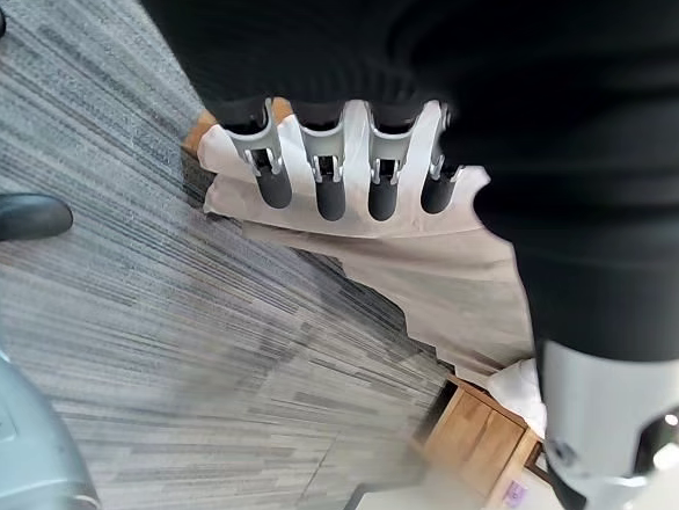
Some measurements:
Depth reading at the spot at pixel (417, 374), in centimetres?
Roughly 119.5 cm.

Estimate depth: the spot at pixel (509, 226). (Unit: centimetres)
Roughly 6.4 cm.

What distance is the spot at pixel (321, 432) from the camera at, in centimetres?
Roughly 100.1 cm.

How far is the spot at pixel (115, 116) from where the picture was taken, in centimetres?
Roughly 50.8 cm.

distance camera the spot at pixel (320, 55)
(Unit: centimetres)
Roughly 6.7 cm.

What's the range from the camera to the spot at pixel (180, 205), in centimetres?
Roughly 59.1 cm.

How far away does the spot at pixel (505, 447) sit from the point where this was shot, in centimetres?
Roughly 117.2 cm.

